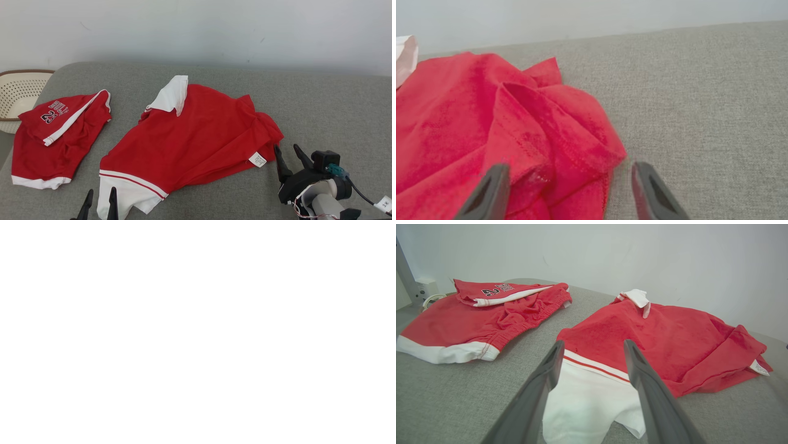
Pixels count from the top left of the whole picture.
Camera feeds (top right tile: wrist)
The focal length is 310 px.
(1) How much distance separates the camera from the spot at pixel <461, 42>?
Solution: 54.6 centimeters.
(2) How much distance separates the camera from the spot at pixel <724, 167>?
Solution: 16.3 centimeters.
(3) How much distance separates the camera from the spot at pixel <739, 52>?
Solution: 25.5 centimeters.
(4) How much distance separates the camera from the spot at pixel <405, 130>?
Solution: 21.9 centimeters.
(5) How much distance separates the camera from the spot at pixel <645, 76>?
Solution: 24.3 centimeters.
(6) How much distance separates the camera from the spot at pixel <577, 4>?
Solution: 47.5 centimeters.
